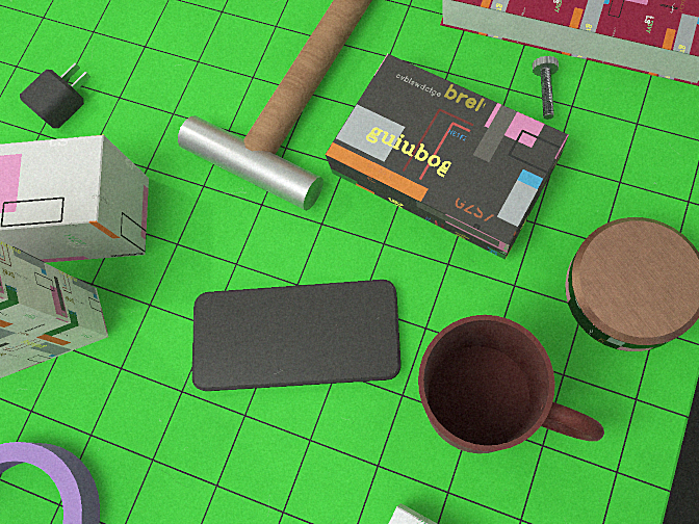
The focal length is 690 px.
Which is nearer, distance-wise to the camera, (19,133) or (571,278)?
(571,278)

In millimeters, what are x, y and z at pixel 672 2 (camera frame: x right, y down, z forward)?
(230, -185, 481)

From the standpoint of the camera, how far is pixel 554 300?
0.468 metres

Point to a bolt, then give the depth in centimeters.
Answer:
[545, 73], 50.3 centimeters

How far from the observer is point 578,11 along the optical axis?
1.604 feet

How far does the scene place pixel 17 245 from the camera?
0.488m

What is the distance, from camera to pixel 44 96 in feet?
1.764

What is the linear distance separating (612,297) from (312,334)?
0.653 ft

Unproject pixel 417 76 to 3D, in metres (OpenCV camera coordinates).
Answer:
(0.049, -0.132, 0.491)

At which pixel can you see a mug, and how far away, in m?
(493,387), 0.454 m

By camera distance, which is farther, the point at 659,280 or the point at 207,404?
the point at 207,404

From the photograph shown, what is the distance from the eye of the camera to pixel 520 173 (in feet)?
1.510

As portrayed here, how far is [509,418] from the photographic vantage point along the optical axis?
44.7 cm

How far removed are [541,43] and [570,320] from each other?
0.214 metres

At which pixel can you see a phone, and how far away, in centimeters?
[295,336], 47.8 centimeters

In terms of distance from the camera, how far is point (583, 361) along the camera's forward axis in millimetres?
455

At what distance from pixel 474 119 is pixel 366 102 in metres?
0.077

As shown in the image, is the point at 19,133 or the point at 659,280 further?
the point at 19,133

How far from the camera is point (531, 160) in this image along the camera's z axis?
0.462 meters

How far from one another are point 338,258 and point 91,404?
20.1 centimetres
